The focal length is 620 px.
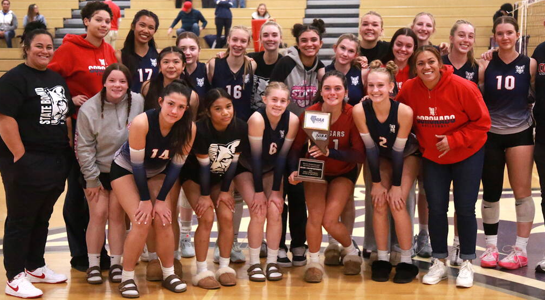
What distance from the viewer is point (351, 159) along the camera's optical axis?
4.05 meters

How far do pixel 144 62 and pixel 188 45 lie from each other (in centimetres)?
33

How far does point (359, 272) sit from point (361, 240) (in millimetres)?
872

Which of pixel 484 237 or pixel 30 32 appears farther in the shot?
pixel 484 237

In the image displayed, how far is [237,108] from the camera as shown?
175 inches

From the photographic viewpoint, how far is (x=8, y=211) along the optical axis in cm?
374

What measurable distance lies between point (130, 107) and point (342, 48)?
4.76 feet

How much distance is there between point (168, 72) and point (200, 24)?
10.2m

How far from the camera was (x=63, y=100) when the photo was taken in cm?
377

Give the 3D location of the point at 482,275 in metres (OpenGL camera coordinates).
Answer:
(1.38, -0.82, -4.06)

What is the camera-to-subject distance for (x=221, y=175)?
13.3ft

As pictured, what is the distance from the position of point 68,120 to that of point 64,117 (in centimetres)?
22

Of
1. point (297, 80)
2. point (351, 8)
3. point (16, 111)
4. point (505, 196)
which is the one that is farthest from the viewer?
point (351, 8)

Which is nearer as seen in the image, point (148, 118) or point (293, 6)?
point (148, 118)

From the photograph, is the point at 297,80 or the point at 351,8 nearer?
the point at 297,80

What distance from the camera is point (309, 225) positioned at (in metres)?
4.09

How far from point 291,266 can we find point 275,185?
2.22 ft

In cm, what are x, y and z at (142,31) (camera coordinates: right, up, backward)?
(-88, 80, -426)

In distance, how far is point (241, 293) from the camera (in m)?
3.81

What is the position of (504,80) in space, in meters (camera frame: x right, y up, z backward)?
(1.53, 0.46, -4.06)

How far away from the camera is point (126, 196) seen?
147 inches

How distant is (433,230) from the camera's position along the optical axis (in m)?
3.94

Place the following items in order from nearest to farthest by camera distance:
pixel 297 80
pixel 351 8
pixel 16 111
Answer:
pixel 16 111 → pixel 297 80 → pixel 351 8
